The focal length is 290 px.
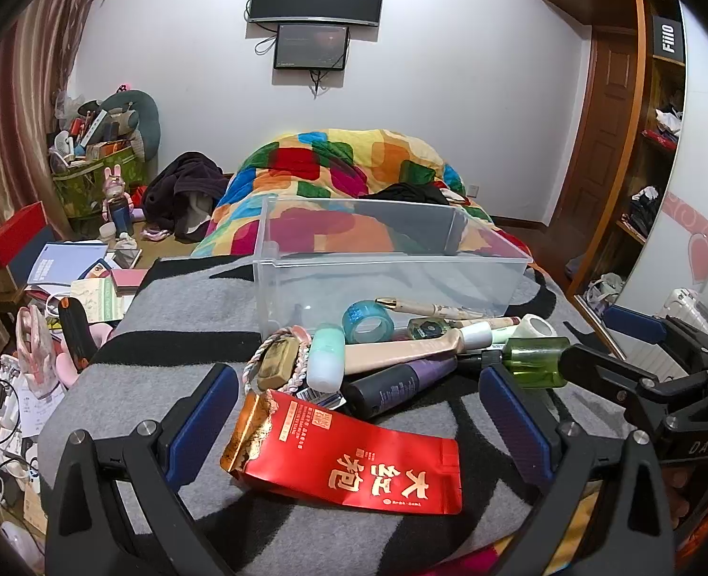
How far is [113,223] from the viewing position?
742 millimetres

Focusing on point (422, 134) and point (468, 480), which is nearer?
point (468, 480)

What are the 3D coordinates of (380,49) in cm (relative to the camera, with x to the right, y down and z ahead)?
(15.2, -140.6, 128.9)

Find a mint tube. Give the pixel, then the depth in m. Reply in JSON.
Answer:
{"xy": [328, 356], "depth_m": 0.188}

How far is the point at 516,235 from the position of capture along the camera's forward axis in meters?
2.056

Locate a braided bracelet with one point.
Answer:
[302,363]

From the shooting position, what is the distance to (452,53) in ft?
4.318

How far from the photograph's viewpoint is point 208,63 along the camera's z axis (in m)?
1.167

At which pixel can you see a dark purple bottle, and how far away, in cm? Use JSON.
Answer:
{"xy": [398, 387], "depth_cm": 17.6}

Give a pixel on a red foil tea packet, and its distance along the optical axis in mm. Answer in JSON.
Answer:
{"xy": [344, 456], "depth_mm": 140}

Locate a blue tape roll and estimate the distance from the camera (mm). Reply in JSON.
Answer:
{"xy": [366, 320], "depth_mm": 221}

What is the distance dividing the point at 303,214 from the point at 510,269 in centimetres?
23.8

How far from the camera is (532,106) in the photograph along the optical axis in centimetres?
155.3

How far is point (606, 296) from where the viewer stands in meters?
1.105

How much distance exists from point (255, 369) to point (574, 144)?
2665 millimetres

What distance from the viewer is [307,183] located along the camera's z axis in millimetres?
783

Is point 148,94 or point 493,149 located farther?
point 493,149

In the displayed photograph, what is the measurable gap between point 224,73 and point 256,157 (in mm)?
1047

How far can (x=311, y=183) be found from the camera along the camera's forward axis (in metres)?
0.799

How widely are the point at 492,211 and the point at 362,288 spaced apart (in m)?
2.301

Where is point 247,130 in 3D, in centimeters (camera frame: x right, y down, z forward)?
(-65.4, -95.5, 150.0)
